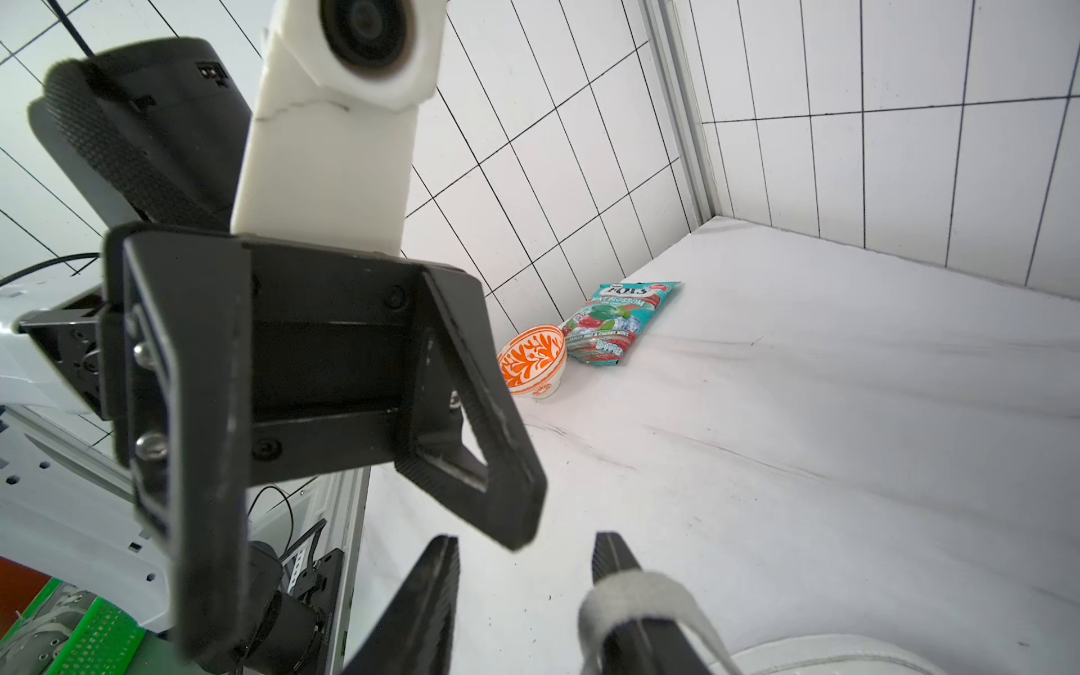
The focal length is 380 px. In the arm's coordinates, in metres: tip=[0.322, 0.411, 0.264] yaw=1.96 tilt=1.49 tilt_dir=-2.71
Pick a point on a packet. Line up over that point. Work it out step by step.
Packet: at (602, 331)
Spot straight below the gripper: (526, 552)
Error right in the image: about 0.010 m
Error up in the image: about 0.395 m
Image right, in the arm's axes = (cos(yaw), sin(yaw)) = (cos(1.96), sin(1.96)) = (-0.379, 0.925)
Image up, in the arm's axes = (-sin(yaw), cos(yaw)) = (-0.925, -0.379)
Move = error right * image right + error up * image up = 0.010 * (-0.379, 0.925) + 0.395 * (-0.925, -0.379) = (-0.369, -0.140) m
New position = tip + move = (0.322, 0.411) + (-0.369, -0.140) = (-0.047, 0.271) m
Length of the move = sqrt((-0.369)^2 + (-0.140)^2) = 0.395 m
Lined up before moving (within 0.02 m)? 0.395 >= 0.02, so no
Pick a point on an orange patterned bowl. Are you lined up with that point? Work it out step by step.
Orange patterned bowl: at (534, 355)
Spot straight below the gripper: (526, 552)
Error right in the image: about -0.090 m (measured in the arm's xy plane; from this camera angle, the point appears right of the landing spot)
Error up in the image: about 0.396 m
Image right, in the arm's axes = (cos(yaw), sin(yaw)) = (cos(1.96), sin(1.96)) = (-0.379, 0.925)
Image up, in the arm's axes = (-sin(yaw), cos(yaw)) = (-0.925, -0.379)
Move = error right * image right + error up * image up = -0.090 * (-0.379, 0.925) + 0.396 * (-0.925, -0.379) = (-0.332, -0.233) m
New position = tip + move = (0.322, 0.411) + (-0.332, -0.233) = (-0.010, 0.178) m
Length of the move = sqrt((-0.332)^2 + (-0.233)^2) = 0.406 m
Lined up (within 0.02 m)? 0.406 >= 0.02, so no
